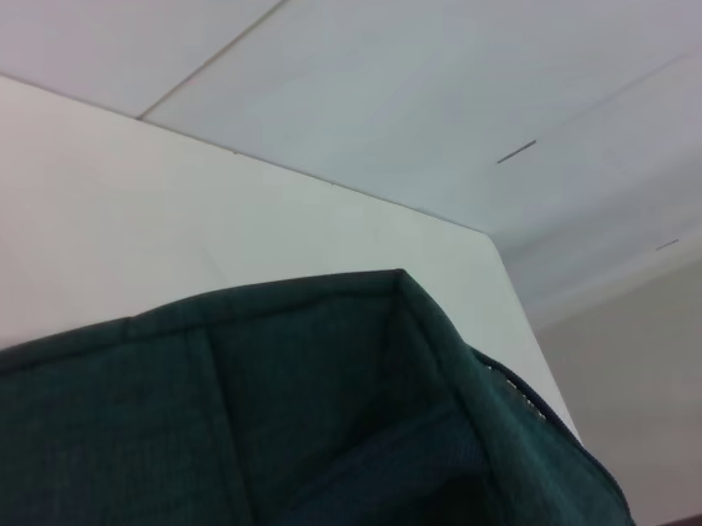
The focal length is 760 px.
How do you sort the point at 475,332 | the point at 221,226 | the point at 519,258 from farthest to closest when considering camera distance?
the point at 519,258
the point at 475,332
the point at 221,226

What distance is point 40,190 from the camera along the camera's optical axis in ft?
1.34

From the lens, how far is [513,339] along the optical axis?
0.90 m

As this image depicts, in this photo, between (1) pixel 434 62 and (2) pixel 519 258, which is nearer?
(1) pixel 434 62

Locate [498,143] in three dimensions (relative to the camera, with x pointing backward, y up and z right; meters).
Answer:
(-0.706, 0.111, 0.136)

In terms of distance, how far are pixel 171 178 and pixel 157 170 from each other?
0.01 meters

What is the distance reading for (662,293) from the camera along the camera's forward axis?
1.49 meters

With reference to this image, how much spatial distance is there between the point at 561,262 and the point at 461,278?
0.40 m

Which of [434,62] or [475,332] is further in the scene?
[475,332]

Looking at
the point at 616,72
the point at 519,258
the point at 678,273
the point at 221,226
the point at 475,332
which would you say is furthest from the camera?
the point at 678,273

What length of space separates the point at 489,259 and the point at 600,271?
1.494 ft

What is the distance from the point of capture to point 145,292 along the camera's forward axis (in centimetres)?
43.6

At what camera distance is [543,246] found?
108.5cm

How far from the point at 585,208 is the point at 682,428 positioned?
72.3cm

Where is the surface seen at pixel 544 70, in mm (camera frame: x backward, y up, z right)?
(-597, 151, 151)

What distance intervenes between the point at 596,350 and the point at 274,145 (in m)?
1.15

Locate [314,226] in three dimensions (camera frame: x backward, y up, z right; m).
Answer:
(-0.632, 0.031, -0.030)

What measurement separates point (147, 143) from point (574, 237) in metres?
0.74

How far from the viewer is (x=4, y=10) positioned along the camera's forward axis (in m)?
0.38

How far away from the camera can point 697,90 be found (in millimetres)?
717

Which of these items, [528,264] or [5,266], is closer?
[5,266]

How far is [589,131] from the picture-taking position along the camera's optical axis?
73.9 cm

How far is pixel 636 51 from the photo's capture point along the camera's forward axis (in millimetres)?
610
